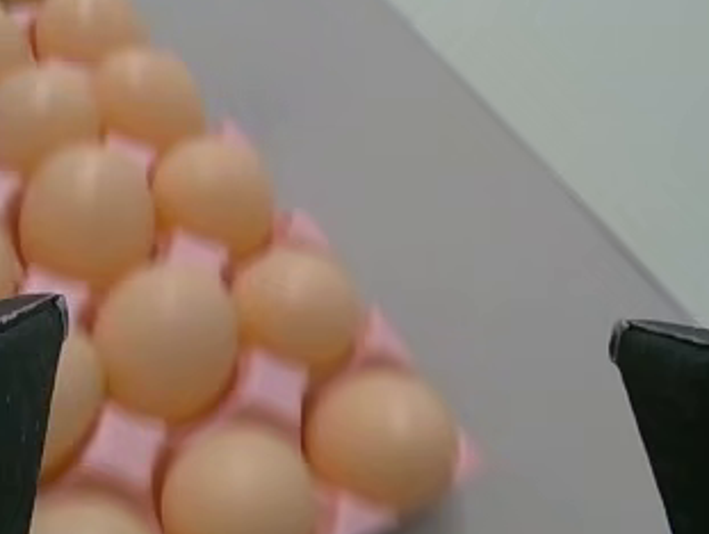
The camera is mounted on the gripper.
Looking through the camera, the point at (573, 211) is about 382 mm away.
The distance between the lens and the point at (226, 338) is 242 mm.
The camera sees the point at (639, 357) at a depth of 101 mm.
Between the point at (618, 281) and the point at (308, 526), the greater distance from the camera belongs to the point at (618, 281).
